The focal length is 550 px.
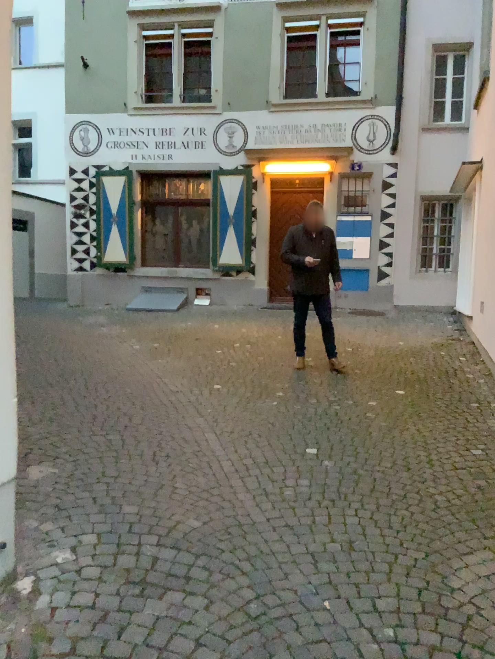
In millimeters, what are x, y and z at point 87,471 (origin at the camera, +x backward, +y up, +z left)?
(-2971, -809, 862)

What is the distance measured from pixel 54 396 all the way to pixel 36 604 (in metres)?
2.49

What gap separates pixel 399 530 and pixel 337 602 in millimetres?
624

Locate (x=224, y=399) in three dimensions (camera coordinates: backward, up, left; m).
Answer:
(-4.53, -0.64, 0.18)

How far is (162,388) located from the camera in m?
4.71

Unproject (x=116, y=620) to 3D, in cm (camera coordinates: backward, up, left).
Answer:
(-184, -100, 44)

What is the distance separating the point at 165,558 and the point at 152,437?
4.63 feet

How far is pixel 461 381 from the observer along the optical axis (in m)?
4.92

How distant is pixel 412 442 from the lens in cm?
358

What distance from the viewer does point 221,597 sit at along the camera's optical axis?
202 cm

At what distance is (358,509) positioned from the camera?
2.74 m

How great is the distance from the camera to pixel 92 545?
2.25 m

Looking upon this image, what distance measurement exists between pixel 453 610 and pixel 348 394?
2696 mm

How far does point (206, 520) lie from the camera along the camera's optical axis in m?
2.59

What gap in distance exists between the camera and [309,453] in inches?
136

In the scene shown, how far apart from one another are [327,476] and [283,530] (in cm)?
66

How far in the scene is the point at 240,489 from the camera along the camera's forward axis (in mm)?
2959
